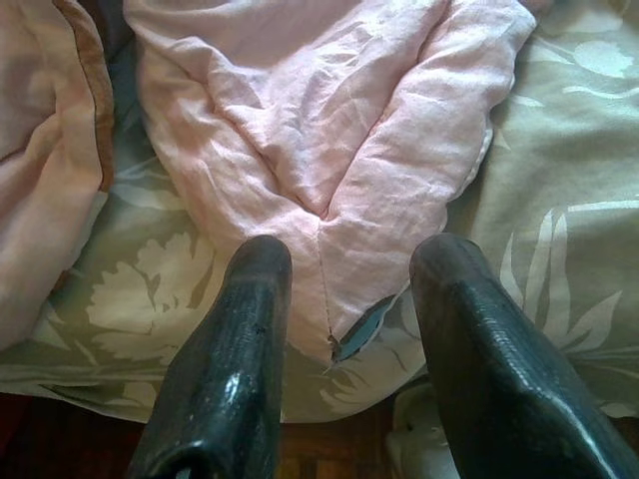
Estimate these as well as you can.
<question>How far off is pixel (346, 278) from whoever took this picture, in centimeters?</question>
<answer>16.5 centimeters.</answer>
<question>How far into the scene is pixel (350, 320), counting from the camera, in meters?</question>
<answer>0.166 meters.</answer>
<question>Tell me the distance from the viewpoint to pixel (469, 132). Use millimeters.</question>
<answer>181 millimeters.</answer>
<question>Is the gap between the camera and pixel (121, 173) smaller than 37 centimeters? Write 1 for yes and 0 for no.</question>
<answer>1</answer>
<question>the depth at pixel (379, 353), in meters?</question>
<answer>0.202 meters.</answer>
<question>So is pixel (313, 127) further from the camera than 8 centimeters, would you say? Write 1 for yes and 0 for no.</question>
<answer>1</answer>
